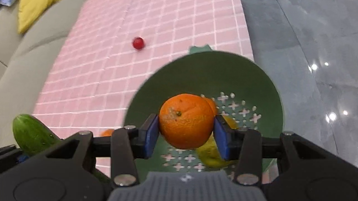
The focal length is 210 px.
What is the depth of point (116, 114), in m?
0.382
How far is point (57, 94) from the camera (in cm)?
50.5
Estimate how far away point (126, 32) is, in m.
0.552
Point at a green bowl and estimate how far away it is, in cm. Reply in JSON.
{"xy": [161, 88], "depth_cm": 30.2}
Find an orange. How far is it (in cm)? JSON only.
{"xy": [186, 120], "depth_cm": 12.5}
